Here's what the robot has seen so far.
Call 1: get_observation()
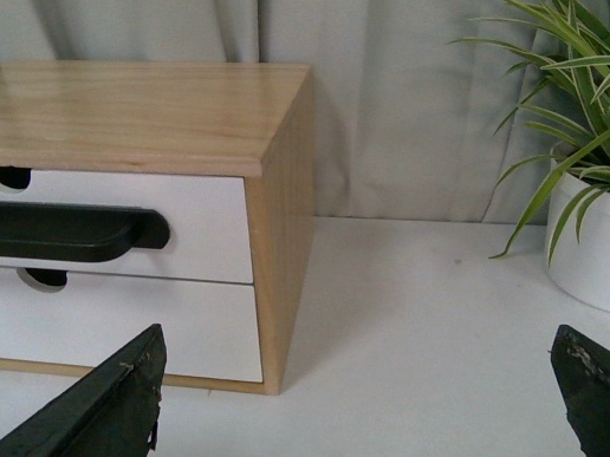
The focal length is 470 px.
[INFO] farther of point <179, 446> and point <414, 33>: point <414, 33>
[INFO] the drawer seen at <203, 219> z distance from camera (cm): 29.9
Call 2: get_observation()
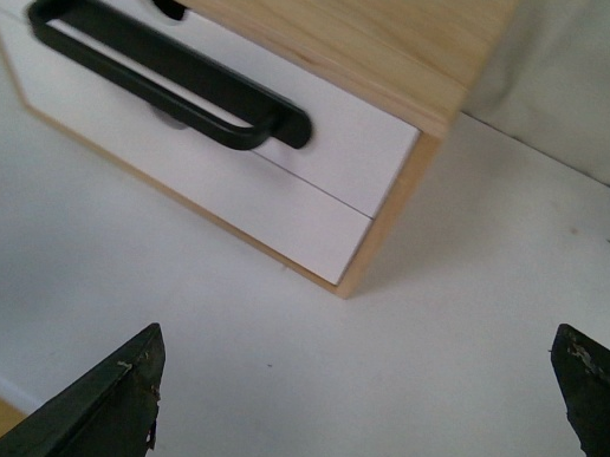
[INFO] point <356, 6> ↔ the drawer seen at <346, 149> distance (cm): 7.9
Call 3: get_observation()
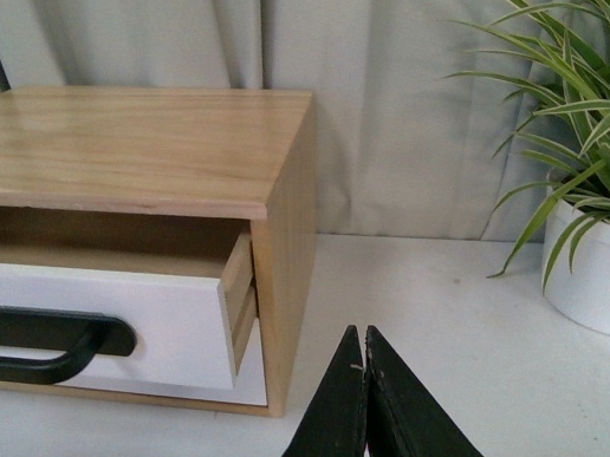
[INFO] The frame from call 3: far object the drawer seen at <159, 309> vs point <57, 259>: point <57, 259>
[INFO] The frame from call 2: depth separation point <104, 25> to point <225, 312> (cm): 8.9
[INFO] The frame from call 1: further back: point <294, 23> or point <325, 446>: point <294, 23>
